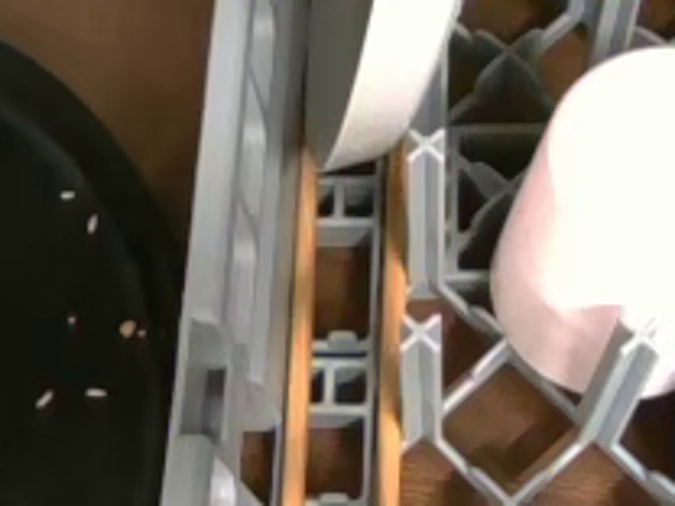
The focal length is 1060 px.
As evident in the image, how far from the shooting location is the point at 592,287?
0.274 m

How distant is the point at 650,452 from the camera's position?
0.329 metres

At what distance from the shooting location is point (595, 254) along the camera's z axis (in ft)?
0.873

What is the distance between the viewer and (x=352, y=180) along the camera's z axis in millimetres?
374

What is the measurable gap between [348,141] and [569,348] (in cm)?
8.7

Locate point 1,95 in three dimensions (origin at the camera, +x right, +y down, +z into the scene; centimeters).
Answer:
(-13.1, -6.1, 41.4)

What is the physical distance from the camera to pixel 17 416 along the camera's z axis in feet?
1.175

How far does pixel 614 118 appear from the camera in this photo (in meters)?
0.263

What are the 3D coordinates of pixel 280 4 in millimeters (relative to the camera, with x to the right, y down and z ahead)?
(-17, -74, 327)

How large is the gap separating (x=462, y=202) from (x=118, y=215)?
12.5 centimetres

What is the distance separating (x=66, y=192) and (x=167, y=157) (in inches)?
1.58

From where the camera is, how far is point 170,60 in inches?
16.83

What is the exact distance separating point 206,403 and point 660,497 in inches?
5.88

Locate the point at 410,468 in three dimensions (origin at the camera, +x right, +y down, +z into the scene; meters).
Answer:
(0.023, 0.070, 0.336)

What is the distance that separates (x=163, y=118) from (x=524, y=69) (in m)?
0.137

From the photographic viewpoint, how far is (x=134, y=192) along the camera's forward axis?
1.263ft

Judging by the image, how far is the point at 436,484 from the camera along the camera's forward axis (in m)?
0.334

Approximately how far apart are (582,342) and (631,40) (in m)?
0.124
